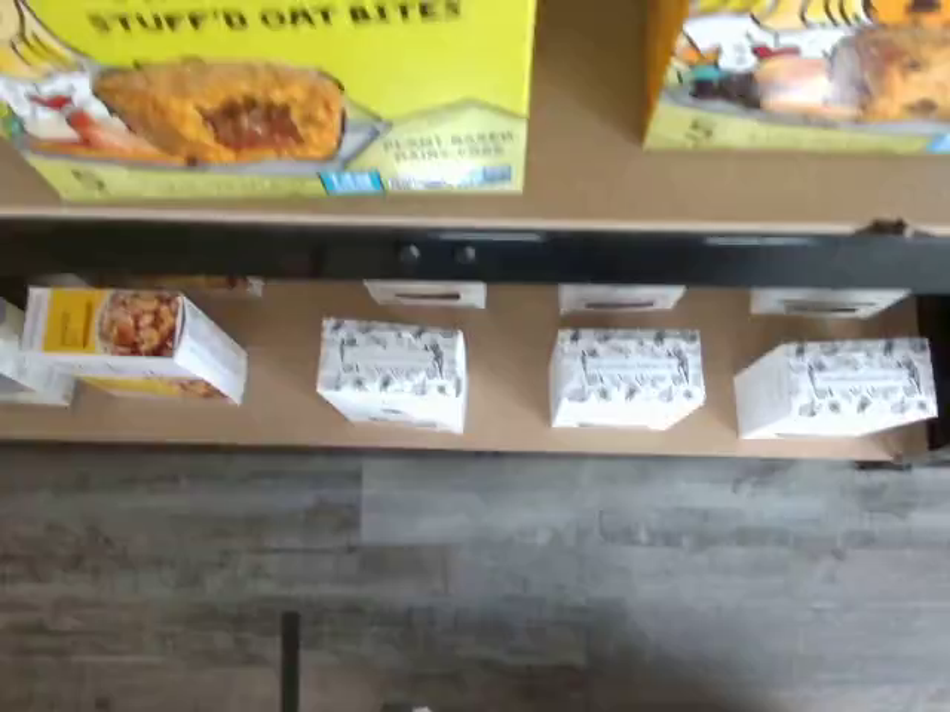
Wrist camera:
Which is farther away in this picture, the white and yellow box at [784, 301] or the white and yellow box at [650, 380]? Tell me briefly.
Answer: The white and yellow box at [784, 301] is more distant.
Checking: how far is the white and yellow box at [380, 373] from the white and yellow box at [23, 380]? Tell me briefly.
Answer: Just about 357 millimeters.
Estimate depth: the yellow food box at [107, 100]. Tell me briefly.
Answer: About 242 millimeters from the camera.
